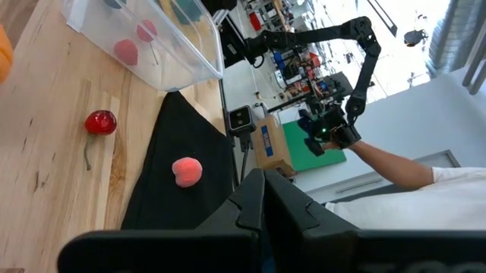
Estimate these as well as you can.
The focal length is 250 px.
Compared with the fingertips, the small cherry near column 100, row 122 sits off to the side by 129 millimeters left.
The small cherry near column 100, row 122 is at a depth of 200 millimeters.
